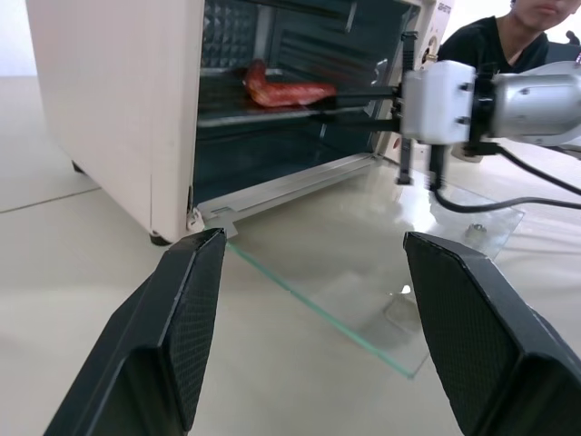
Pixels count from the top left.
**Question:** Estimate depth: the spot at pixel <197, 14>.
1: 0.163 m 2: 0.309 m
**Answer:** 1

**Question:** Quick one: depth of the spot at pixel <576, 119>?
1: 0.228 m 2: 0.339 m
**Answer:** 1

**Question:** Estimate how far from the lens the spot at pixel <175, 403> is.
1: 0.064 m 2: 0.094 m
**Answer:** 1

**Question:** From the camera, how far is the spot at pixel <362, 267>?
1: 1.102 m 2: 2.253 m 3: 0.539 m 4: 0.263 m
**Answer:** 4

